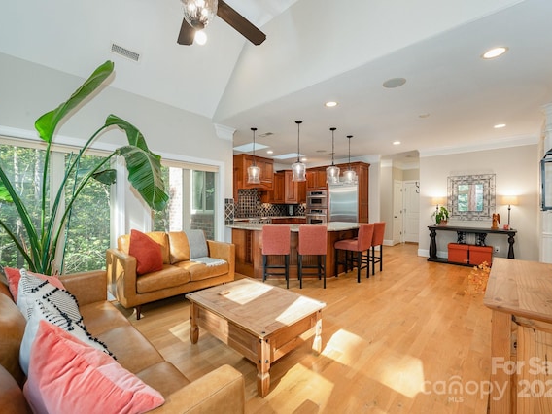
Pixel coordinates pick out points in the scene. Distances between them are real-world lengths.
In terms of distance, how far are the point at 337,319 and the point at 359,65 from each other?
270 cm

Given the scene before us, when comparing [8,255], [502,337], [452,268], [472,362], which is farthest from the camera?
[452,268]

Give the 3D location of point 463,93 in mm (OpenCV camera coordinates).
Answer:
(2350, -1422, 3065)

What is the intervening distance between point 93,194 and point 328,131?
3937 mm

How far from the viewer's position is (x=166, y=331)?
255 cm

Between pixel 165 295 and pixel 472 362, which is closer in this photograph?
pixel 472 362

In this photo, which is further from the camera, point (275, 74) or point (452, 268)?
point (452, 268)

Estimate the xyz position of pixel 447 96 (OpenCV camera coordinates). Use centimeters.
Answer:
(221, -142, 315)

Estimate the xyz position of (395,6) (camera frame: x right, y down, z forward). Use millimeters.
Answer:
(1050, -1768, 2164)

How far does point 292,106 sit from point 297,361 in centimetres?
308

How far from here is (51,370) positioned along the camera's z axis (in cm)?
75

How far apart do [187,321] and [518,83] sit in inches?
183

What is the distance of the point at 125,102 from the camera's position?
3449 mm

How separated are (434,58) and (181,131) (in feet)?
11.5

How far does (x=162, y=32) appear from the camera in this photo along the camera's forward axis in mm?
3067

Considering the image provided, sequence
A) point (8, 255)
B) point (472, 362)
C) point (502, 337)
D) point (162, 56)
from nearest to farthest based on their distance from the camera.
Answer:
point (502, 337) < point (472, 362) < point (8, 255) < point (162, 56)

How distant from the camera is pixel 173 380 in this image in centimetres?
121

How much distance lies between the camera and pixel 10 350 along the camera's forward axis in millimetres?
1016

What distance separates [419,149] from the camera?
19.8 feet

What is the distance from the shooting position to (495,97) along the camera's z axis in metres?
3.18

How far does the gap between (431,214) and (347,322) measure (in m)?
4.66

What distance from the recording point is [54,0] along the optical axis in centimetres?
249

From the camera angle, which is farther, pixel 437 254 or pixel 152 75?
pixel 437 254
